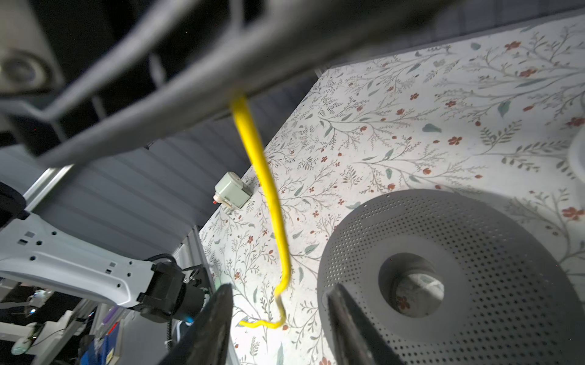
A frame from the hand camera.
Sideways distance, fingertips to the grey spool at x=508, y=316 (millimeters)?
166 mm to the right
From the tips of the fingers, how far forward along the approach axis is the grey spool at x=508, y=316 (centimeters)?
2.7 cm
